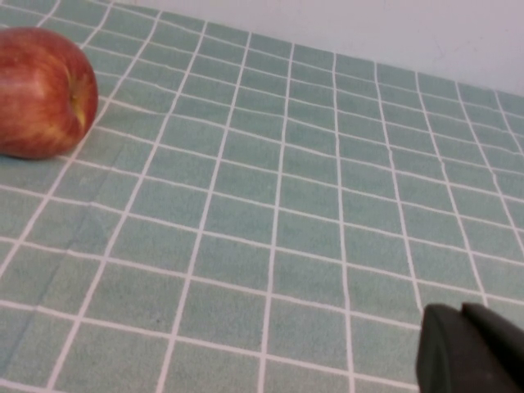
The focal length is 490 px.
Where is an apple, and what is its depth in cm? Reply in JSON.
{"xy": [47, 81], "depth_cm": 30.2}
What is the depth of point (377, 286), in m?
0.335
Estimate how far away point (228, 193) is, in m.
0.363
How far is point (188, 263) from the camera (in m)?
0.312
